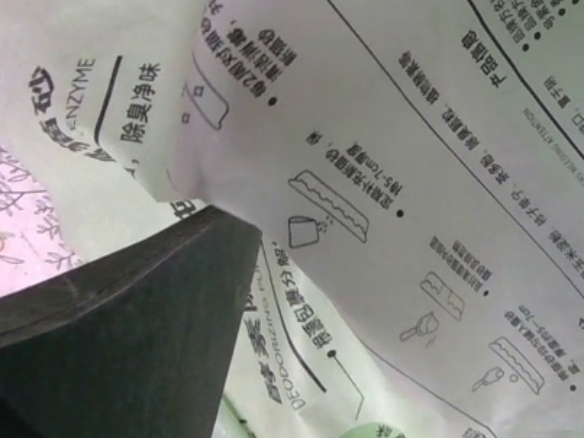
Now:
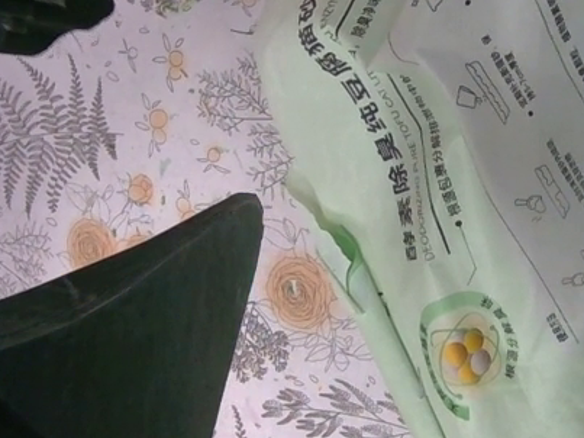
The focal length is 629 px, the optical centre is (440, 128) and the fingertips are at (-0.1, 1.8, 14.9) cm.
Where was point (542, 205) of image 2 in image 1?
[435, 322]
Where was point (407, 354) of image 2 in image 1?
out of view
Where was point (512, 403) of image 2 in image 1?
out of view
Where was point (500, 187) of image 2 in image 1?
[378, 328]
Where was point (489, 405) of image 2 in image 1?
out of view
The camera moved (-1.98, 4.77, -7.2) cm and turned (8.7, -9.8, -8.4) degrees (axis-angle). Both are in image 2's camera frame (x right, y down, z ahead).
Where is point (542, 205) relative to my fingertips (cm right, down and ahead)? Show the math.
In image 1: (435, 322)
Lens distortion: small
Corrected for the turn = (435, 322) rotated by (-8.7, 9.8, 8.4) degrees = (508, 440)
Disparity in y = 440 - 205 = 235 px
Pixels from centre = 440 - 128 = 312 px
Depth = (focal length * move down - pixels from centre * move ahead) / disparity = (629 * 4.77 - 312 * (-7.2)) / 235 = (3000.33 - (-2246.4)) / 235 = 5246.73 / 235 = 22.3 cm
Right of the camera = (x - centre x) * depth / focal length = (542 - 440) * 22.3 / 629 = 3.6 cm
Down from the camera = (y - centre y) * depth / focal length = (205 - 128) * 22.3 / 629 = 2.7 cm
Offset = (right, down, depth) - fingertips = (3.6, 2.7, 22.3) - (-0.1, 1.8, 14.9) = (3.7, 0.9, 7.4) cm
Between the fingers? no
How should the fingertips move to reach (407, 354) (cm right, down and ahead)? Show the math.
In image 1: out of view, so can't triangulate
Depth by eye ≈ 26.0 cm
Right of the camera = (x - centre x) * depth / focal length = (407 - 440) * 26.0 / 629 = -1.4 cm
Down from the camera = (y - centre y) * depth / focal length = (354 - 128) * 26.0 / 629 = 9.3 cm
Offset = (right, down, depth) - fingertips = (-1.4, 9.3, 26.0) - (-0.1, 1.8, 14.9) = (-1.3, 7.5, 11.1) cm
Between the fingers? no
